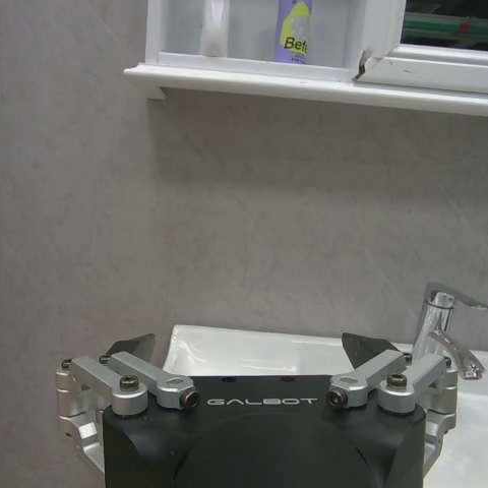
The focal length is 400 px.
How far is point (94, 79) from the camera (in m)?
0.619
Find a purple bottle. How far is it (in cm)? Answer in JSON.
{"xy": [293, 25], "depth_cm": 52.3}
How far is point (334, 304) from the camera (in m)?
0.669
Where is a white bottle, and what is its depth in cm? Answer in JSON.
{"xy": [214, 45], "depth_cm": 51.7}
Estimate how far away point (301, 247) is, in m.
0.654
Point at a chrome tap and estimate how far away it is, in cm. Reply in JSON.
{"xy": [435, 320], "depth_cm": 57.4}
